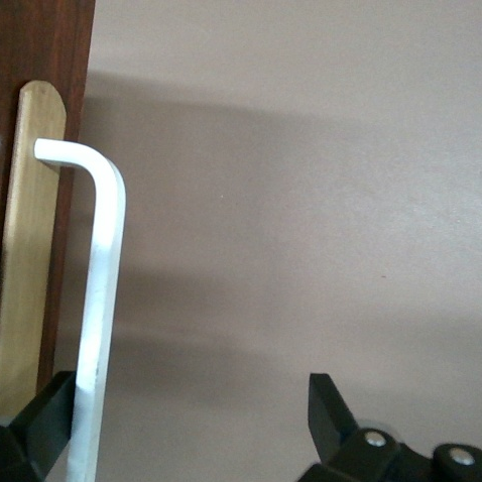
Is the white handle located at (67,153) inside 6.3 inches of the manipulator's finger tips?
Yes
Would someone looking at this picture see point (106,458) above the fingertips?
No
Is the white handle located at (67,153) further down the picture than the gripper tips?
No
